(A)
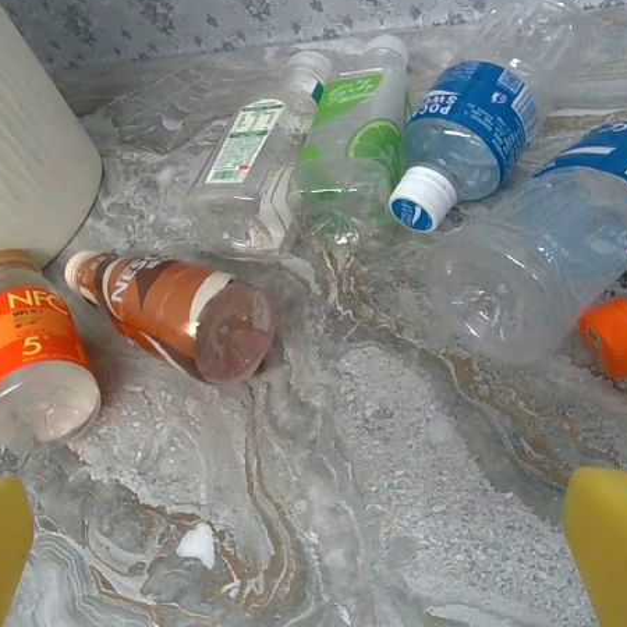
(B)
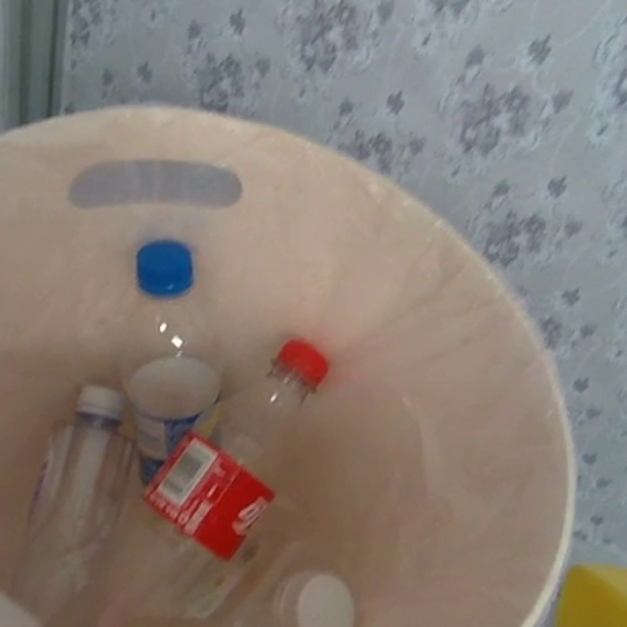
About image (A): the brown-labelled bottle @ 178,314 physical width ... 0.052 meters
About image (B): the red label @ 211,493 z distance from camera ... 0.334 meters
